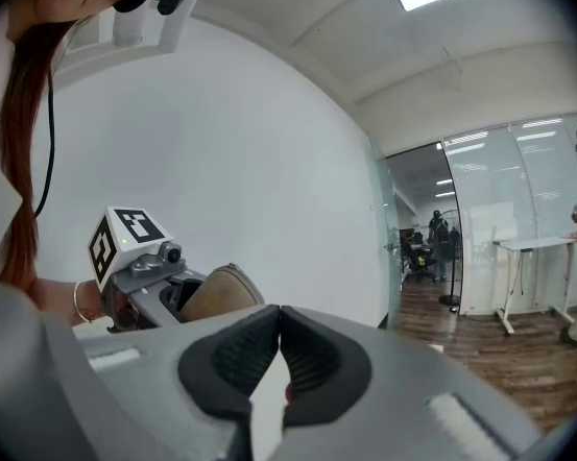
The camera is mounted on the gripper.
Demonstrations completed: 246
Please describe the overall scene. The scene is an indoor space with white walls, a wooden-looking floor and glass partitions, viewed from a gripper whose dark jaws appear at the bottom. On the left, a person with long reddish hair is partly visible near a device carrying black-and-white square markers. On the right, an open doorway leads to another room, and a white table stands beside the glass.
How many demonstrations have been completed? A total of 246 demonstrations have been completed.
Given point (405, 287) and point (375, 178), return the one farther from the camera. Point (405, 287) is farther.
How far is point (387, 232) located from the spot @ (218, 289)? Approximately 2.21 m.
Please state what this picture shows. The picture shows a wide-angle view from a gripper in a white-walled room, with a person's long reddish hair and a second device bearing black-and-white square markers on the left.
Distance of the spot @ (218, 289) from the lens? 0.14 m from the camera.
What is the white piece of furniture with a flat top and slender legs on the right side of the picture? It is a white table.
